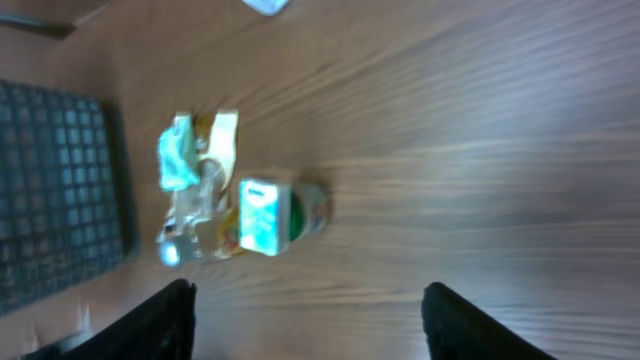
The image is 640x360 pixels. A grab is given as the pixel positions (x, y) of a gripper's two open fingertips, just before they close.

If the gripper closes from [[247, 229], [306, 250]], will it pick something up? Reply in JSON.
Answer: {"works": true}

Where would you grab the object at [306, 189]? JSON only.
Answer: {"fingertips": [[286, 173], [290, 253]]}

